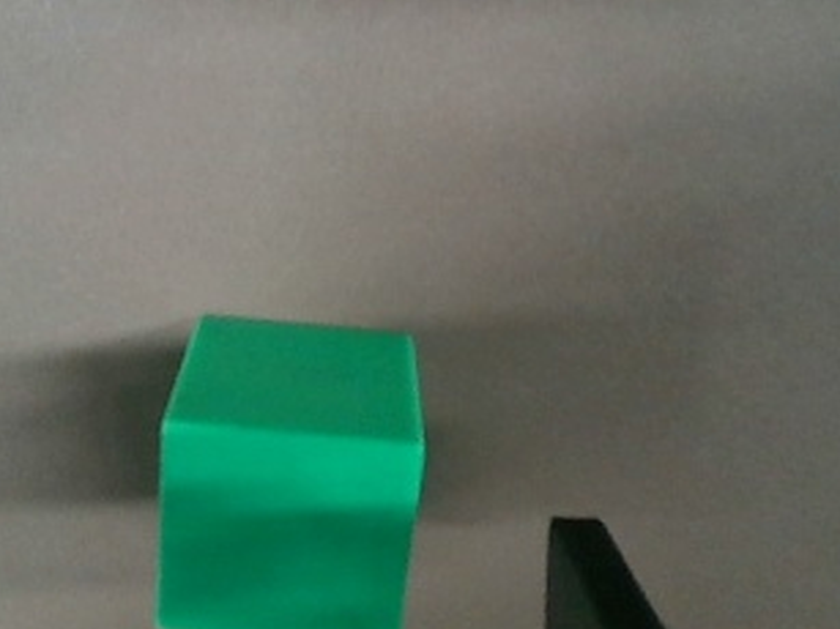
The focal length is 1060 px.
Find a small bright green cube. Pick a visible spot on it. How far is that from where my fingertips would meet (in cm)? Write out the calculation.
Where the fingertips would meet: pixel (237, 584), depth: about 16.4 cm
Small bright green cube: pixel (291, 430), depth: about 13.5 cm
Ahead = object depth - fingertip depth = 13.5 - 16.4 = -2.9 cm
Right of the fingertips: about 0.9 cm
Down from the fingertips: about -3.1 cm
Distance = sqrt(ahead^2 + right^2 + down^2) = sqrt((-2.9)^2 + 0.9^2 + (-3.1)^2) = 4.3 cm
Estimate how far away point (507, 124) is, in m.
0.152
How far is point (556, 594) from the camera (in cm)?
14.5
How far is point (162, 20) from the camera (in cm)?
15.0
